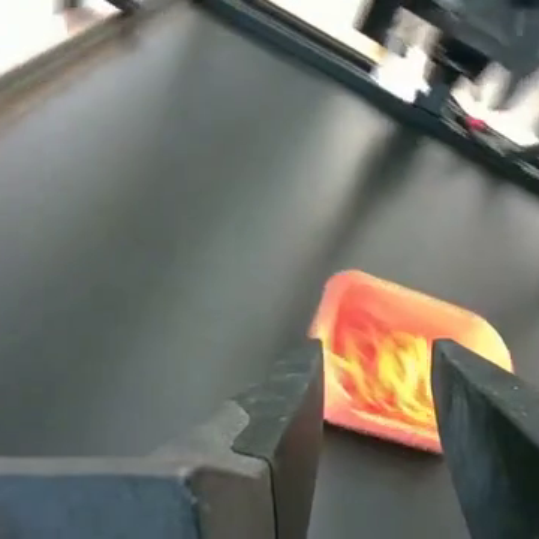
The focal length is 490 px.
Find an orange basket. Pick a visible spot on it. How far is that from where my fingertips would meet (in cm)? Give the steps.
Where the fingertips would meet: at (379, 359), depth ≈ 11.0 cm
Orange basket: at (379, 324), depth ≈ 39.6 cm
Ahead = object depth - fingertip depth = 39.6 - 11.0 = 28.6 cm
Right of the fingertips ≈ 2.6 cm
Down from the fingertips ≈ 2.1 cm
Distance = √(ahead² + right² + down²) = √(28.6² + 2.6² + 2.1²) = 28.8 cm
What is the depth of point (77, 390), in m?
0.294
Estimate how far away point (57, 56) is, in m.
0.452
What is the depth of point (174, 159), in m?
0.442
